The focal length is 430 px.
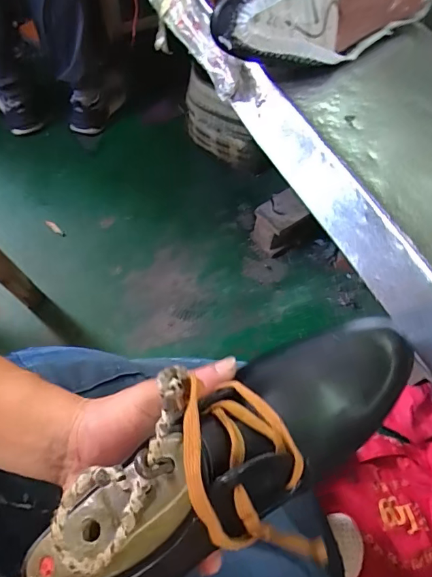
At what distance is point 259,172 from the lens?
3.662ft

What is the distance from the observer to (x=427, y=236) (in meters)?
0.346

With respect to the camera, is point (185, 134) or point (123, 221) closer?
point (123, 221)

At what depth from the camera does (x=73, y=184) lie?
1.228 metres

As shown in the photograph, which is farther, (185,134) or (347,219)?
(185,134)

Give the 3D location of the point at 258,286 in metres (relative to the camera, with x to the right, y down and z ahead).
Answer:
(0.104, -0.006, 1.073)

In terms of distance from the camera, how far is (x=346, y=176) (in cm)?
37.0

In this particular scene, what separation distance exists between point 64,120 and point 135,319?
0.629 m

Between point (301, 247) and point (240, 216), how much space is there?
17.6 centimetres

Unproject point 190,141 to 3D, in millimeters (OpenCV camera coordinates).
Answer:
(-73, -428, 1247)

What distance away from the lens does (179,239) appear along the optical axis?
109.1cm

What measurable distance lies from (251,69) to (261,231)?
62.0 centimetres

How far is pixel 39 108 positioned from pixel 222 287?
28.92 inches

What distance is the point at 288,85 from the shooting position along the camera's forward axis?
434 mm

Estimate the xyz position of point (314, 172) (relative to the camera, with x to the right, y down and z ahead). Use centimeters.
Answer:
(9.0, -10.7, 39.4)

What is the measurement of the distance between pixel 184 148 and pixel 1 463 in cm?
111.5

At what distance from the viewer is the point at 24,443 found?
289 mm

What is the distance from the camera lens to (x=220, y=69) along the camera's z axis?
0.470 metres

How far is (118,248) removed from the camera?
1.115 metres

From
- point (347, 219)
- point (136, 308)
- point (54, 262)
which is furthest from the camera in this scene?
point (54, 262)

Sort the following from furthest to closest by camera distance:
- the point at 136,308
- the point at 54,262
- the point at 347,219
1. the point at 54,262
2. the point at 136,308
3. the point at 347,219

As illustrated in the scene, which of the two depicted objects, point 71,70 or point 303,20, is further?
point 71,70

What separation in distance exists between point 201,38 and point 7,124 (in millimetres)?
963
